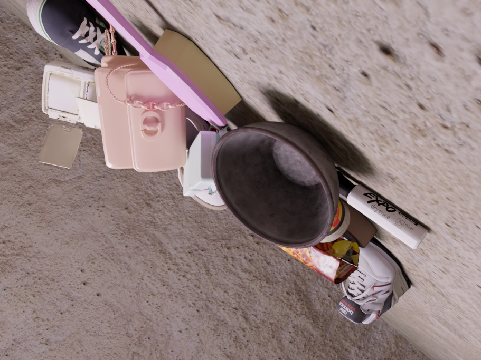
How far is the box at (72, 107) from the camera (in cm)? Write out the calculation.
Endpoints: (72, 64), (68, 168)
Actual size ~ 18.1 cm
Size in pixels = sqrt((72 - 68)**2 + (168 - 64)**2) = 104 px
Focal length ~ 480 px
Depth = focal length * actual size / size in pixels = 480 * 18.1 / 104 = 83.5 cm
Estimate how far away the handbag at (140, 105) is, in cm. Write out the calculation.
Endpoints: (136, 56), (137, 171)
Actual size ~ 16.9 cm
Size in pixels = sqrt((137 - 136)**2 + (171 - 56)**2) = 115 px
Depth = focal length * actual size / size in pixels = 480 * 16.9 / 115 = 70.5 cm
